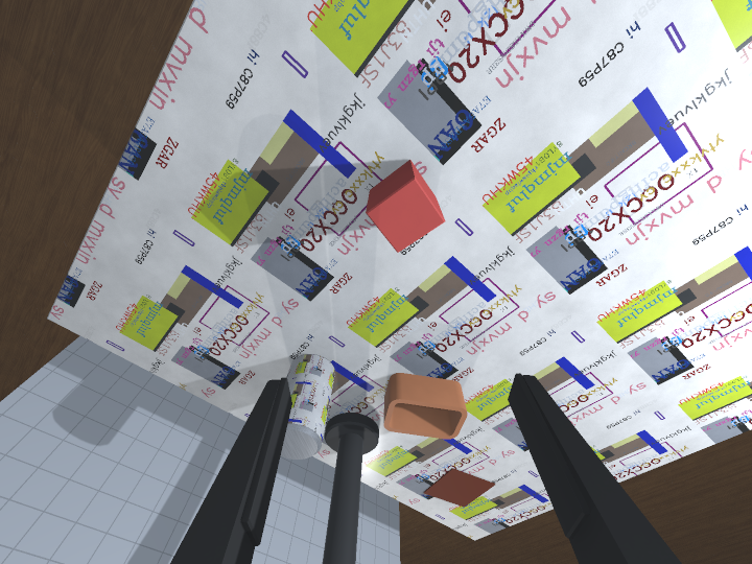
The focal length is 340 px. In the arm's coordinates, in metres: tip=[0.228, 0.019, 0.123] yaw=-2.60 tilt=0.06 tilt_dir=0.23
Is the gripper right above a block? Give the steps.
Block: at (403, 207)
Spot straight below the gripper: (394, 206)
Error right in the picture ≈ 0.008 m
Error up in the picture ≈ 0.000 m
Picture right, in the arm's axes = (cos(yaw), sin(yaw)) = (cos(-2.60), sin(-2.60)) = (-0.857, -0.516)
Picture up, in the arm's axes = (-sin(yaw), cos(yaw)) = (0.516, -0.857)
Move = error right × picture right + error up × picture up = 0.008 × (-0.857, -0.516) + 0.000 × (0.516, -0.857) = (-0.007, -0.004) m
Goal = tip + move = (0.228, 0.019) + (-0.007, -0.004) = (0.221, 0.015) m
Distance to move = √((-0.007)² + (-0.004)²) = 0.008 m
Lined up (within 0.02 m)? 0.008 < 0.02, so yes
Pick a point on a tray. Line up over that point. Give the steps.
Tray: at (424, 416)
Spot straight below the gripper: (394, 206)
Error right in the picture ≈ 0.056 m
Error up in the picture ≈ -0.349 m
Picture right, in the arm's axes = (cos(yaw), sin(yaw)) = (cos(-2.60), sin(-2.60)) = (-0.857, -0.516)
Picture up, in the arm's axes = (-sin(yaw), cos(yaw)) = (0.516, -0.857)
Move = error right × picture right + error up × picture up = 0.056 × (-0.857, -0.516) + (-0.349) × (0.516, -0.857) = (-0.228, 0.270) m
Goal = tip + move = (0.228, 0.019) + (-0.228, 0.270) = (0.000, 0.289) m
Distance to move = √((-0.228)² + 0.270²) = 0.353 m
Lined up before moving (within 0.02 m)? 0.353 ≥ 0.02, so no
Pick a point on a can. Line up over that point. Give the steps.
Can: at (307, 405)
Spot straight below the gripper: (394, 206)
Error right in the picture ≈ -0.098 m
Error up in the picture ≈ -0.243 m
Picture right, in the arm's axes = (cos(yaw), sin(yaw)) = (cos(-2.60), sin(-2.60)) = (-0.857, -0.516)
Picture up, in the arm's axes = (-sin(yaw), cos(yaw)) = (0.516, -0.857)
Move = error right × picture right + error up × picture up = -0.098 × (-0.857, -0.516) + (-0.243) × (0.516, -0.857) = (-0.041, 0.259) m
Goal = tip + move = (0.228, 0.019) + (-0.041, 0.259) = (0.187, 0.278) m
Distance to move = √((-0.041)² + 0.259²) = 0.262 m
Lined up before moving (within 0.02 m)? 0.262 ≥ 0.02, so no
